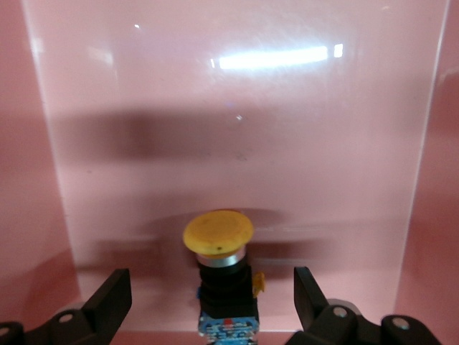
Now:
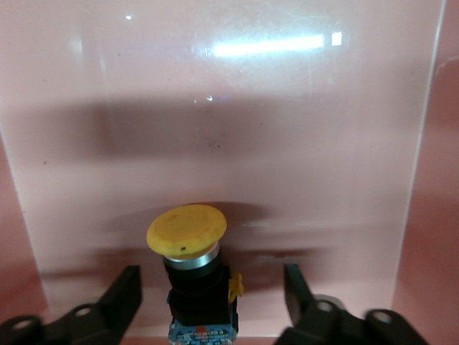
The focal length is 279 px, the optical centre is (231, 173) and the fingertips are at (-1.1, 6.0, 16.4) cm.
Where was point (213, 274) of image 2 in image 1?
[240, 272]
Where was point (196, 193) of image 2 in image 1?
[224, 201]
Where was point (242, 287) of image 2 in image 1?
[264, 284]
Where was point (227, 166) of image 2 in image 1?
[252, 176]
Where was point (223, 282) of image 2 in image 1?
[248, 279]
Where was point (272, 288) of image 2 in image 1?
[288, 286]
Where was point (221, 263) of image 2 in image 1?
[246, 263]
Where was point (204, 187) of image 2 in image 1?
[230, 195]
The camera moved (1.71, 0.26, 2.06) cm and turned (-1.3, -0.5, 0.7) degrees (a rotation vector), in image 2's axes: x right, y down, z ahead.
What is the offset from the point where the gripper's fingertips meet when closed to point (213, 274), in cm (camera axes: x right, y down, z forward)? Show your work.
Same point in image 1: (240, 272)
Lens distortion: small
Corrected for the turn = (240, 272) rotated by (1.3, 0.5, -0.7) degrees = (244, 265)
Shift in x = 244 - 213 = 31 px
Pixels from centre = 244 - 231 = 13 px
Depth = (focal length · move right - pixels from centre · move ahead) / shift = (279 · 1.71 - 13 · 2.06) / 31 = (477.09 - 26.78) / 31 = 450.31 / 31 = 14.5 cm
Right of the camera = (x - centre x) · depth / focal length = (213 - 231) · 14.5 / 279 = -0.9 cm
Down from the camera = (y - centre y) · depth / focal length = (274 - 173) · 14.5 / 279 = 5.2 cm
Offset = (right, down, depth) - fingertips = (-0.9, 5.2, 14.5) - (-1.1, 6.0, 16.4) = (0.2, -0.8, -1.9) cm
Would the fingertips close on that exact spot? yes
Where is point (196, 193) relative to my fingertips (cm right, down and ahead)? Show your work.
Same point in image 1: (224, 201)
Lens distortion: small
Corrected for the turn = (224, 201) rotated by (1.3, 0.5, -0.7) degrees = (227, 195)
Shift in x = 227 - 196 = 31 px
Pixels from centre = 227 - 231 = -4 px
Depth = (focal length · move right - pixels from centre · move ahead) / shift = (279 · 1.71 - (-4) · 2.06) / 31 = (477.09 - (-8.24)) / 31 = 485.33 / 31 = 15.7 cm
Right of the camera = (x - centre x) · depth / focal length = (196 - 231) · 15.7 / 279 = -2.0 cm
Down from the camera = (y - centre y) · depth / focal length = (193 - 173) · 15.7 / 279 = 1.1 cm
Offset = (right, down, depth) - fingertips = (-2.0, 1.1, 15.7) - (-1.1, 6.0, 16.4) = (-0.9, -4.9, -0.7) cm
Would the fingertips close on that exact spot? no
